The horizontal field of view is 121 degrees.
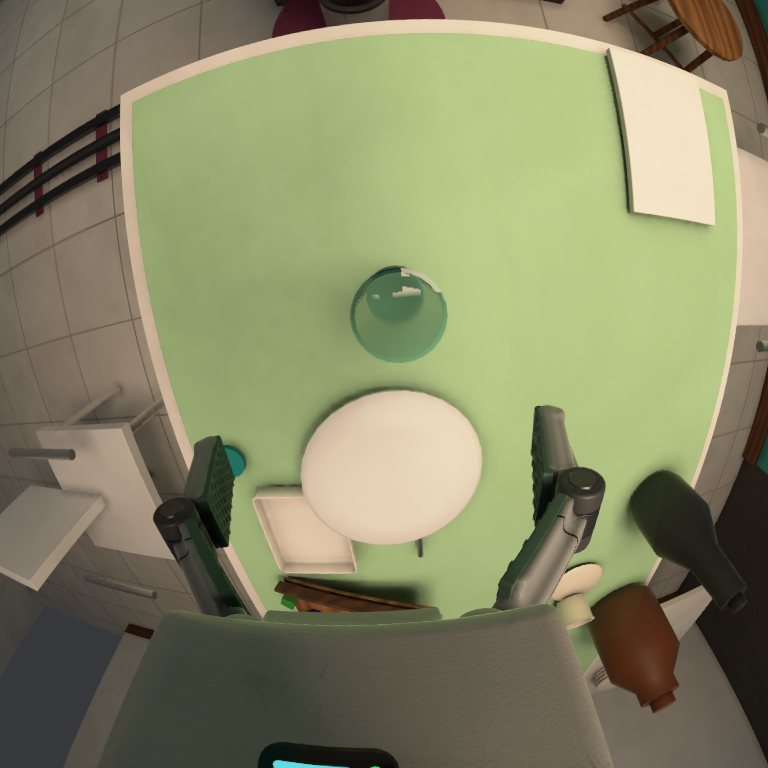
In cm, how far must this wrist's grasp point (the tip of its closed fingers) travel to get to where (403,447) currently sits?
32.0

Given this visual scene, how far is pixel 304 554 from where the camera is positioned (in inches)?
23.19

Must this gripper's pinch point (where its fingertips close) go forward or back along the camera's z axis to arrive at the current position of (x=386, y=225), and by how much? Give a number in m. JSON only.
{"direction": "forward", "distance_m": 0.246}

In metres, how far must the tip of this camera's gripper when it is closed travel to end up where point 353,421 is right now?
0.30

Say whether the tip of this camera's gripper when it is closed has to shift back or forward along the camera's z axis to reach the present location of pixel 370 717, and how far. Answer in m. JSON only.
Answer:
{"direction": "back", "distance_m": 0.120}

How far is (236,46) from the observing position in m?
0.81

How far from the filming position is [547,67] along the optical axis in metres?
0.31

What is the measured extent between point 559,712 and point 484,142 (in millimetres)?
479

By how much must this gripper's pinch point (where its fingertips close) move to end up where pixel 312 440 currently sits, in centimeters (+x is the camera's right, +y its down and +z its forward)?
(-8.9, 4.6, 30.6)

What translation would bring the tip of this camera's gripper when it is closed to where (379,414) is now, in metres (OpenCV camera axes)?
(-0.002, 0.011, 0.297)

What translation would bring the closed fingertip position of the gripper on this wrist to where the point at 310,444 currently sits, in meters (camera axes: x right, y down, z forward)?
(-0.092, 0.051, 0.307)

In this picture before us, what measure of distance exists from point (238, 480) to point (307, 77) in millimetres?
587

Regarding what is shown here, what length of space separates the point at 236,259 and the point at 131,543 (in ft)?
3.87

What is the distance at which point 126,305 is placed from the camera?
1166 mm

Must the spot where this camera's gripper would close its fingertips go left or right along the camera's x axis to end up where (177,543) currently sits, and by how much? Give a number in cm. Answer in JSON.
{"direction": "left", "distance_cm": 6.4}

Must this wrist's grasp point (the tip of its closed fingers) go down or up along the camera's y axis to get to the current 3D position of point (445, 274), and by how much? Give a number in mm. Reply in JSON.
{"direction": "up", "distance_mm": 160}

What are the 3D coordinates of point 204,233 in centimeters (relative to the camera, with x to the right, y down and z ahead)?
(-23.0, -19.3, 40.1)

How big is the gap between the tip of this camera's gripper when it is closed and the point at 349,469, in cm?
32.9

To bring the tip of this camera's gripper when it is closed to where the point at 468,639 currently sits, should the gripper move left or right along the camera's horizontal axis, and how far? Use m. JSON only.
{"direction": "right", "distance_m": 0.017}

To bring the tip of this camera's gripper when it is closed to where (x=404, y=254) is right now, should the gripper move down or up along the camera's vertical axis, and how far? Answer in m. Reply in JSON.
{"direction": "up", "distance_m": 0.181}
